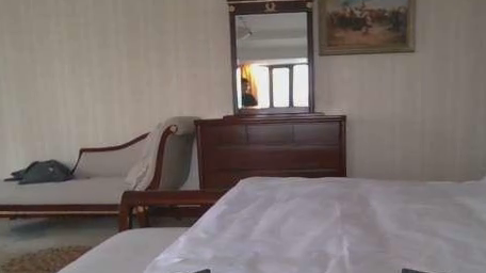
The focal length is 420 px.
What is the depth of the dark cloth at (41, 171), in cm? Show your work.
Real span ≈ 52.5 cm
Edge pixels: (10, 174), (71, 169)
Span in pixels = √((71 - 10)² + (174 - 169)²) = 61 px
Distance from the camera = focal length · real span / span in pixels = 420 · 52.5 / 61 = 361.5 cm
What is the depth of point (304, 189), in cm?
147.9
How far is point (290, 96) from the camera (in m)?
3.534
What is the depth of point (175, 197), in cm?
176.0
